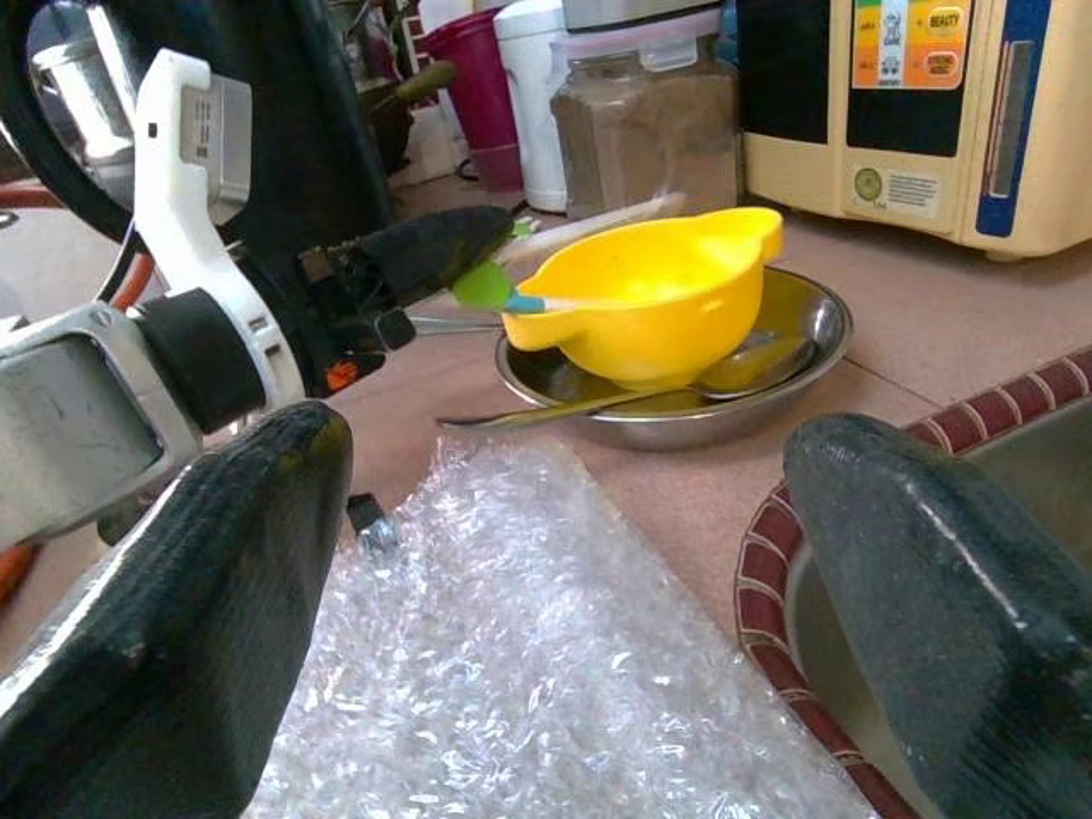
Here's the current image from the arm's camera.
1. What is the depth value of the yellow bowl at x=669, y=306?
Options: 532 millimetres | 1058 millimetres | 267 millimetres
267 millimetres
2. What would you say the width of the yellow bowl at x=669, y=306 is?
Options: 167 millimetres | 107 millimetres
107 millimetres
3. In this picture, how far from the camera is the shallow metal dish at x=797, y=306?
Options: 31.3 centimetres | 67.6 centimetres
31.3 centimetres
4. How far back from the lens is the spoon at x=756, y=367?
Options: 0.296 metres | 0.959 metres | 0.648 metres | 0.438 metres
0.296 metres
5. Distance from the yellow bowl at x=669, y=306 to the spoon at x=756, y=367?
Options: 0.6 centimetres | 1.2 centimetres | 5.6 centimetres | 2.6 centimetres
5.6 centimetres
